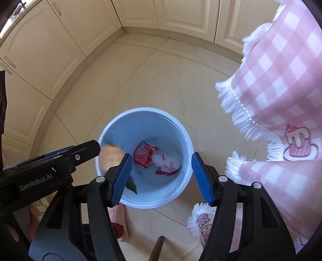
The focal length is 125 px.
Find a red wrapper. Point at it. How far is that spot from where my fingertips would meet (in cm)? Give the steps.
Where the fingertips would meet: at (163, 158), depth ≈ 12.9 cm
Red wrapper: at (144, 153), depth ≈ 48.2 cm
Ahead = object depth - fingertip depth = 48.2 - 12.9 = 35.3 cm
Right of the fingertips ≈ -6.7 cm
Down from the fingertips ≈ 8.2 cm
Straight-line distance = sqrt(ahead^2 + right^2 + down^2) = sqrt(35.3^2 + (-6.7)^2 + 8.2^2) = 36.9 cm
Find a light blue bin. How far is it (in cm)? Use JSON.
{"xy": [112, 128], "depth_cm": 31.4}
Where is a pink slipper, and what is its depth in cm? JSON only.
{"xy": [118, 221], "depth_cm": 39.9}
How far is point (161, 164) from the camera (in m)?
0.468
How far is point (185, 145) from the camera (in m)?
0.292
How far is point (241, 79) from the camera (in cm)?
9.7
